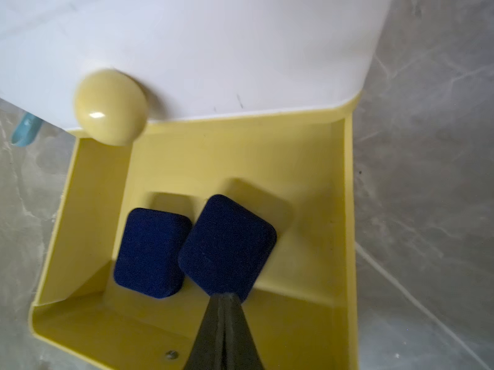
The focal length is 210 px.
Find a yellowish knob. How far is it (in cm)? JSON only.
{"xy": [109, 100], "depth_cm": 8.0}
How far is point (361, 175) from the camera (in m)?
0.147
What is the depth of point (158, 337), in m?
0.152
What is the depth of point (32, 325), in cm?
14.3
